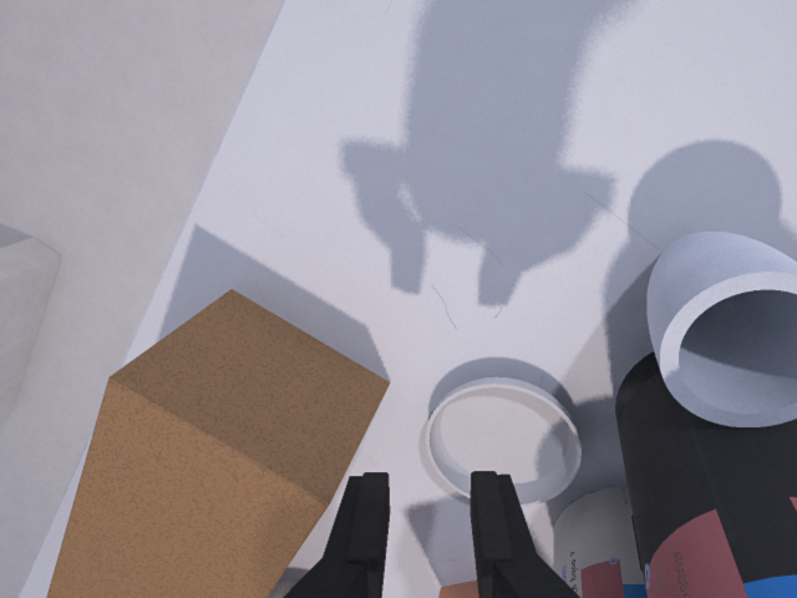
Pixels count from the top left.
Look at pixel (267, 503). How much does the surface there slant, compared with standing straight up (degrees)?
90 deg
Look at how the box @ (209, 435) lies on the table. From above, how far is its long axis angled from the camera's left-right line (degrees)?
63 deg
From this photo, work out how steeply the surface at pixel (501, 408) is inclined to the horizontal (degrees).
0 deg
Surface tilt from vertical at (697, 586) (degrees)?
0 deg
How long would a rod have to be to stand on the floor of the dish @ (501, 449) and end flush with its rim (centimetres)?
0.9 centimetres
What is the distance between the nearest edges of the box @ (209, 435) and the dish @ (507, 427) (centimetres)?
2.2 centimetres
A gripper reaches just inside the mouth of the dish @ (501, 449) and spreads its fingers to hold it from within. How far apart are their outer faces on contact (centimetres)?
6.2 centimetres
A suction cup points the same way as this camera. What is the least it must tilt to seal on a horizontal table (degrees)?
29 deg
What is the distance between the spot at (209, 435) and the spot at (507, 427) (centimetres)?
12.0 centimetres
